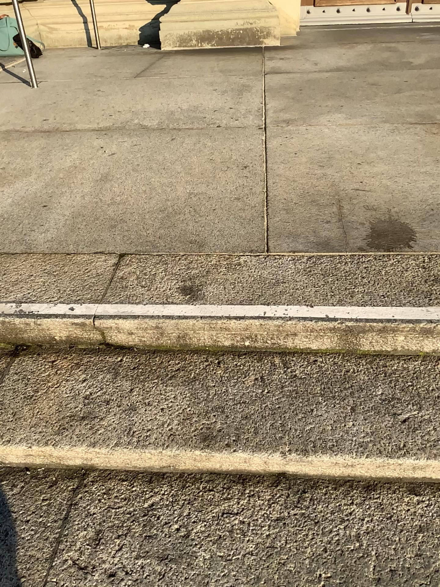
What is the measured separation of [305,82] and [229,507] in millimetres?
3205

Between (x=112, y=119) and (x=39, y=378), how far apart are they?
2034 mm

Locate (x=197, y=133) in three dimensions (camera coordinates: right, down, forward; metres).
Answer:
(-0.12, -0.83, 2.62)

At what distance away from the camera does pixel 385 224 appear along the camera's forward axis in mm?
1662

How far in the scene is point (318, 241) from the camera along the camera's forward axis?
1605 mm

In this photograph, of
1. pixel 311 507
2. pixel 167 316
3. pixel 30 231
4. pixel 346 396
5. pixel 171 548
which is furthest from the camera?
pixel 30 231

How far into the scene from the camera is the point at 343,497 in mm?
1146

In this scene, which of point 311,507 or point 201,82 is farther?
point 201,82

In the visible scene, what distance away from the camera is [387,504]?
1.13 meters

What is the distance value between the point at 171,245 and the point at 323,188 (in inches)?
27.7

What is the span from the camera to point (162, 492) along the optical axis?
46.5 inches

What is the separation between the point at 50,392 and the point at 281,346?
0.63 metres

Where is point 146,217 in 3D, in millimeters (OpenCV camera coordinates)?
(-266, -254, 1784)

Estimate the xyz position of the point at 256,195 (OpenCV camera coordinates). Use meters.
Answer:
(0.15, -0.36, 1.90)

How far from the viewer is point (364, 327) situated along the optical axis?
4.22 feet

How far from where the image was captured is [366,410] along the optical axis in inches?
46.8

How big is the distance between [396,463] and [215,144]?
1801 mm

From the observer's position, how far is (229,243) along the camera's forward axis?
1609mm

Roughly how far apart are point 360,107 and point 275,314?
83.5 inches

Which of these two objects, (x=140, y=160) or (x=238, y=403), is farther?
(x=140, y=160)

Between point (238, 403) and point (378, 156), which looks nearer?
point (238, 403)

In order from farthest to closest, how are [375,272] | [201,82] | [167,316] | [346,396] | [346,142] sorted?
[201,82] > [346,142] > [375,272] > [167,316] > [346,396]

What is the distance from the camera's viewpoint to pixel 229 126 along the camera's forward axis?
8.87ft
